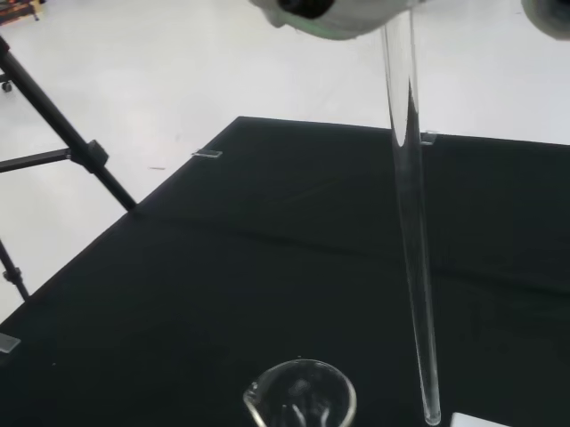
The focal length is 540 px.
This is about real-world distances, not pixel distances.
Distance (pixel column 544, row 52, pixel column 62, row 74):
2.79m
distance pixel column 122, row 76 to pixel column 524, row 91:
2.25m
depth to pixel column 524, row 91:
2.43m
range to pixel column 158, row 102:
2.91m
pixel column 486, row 89 z-depth:
2.48m
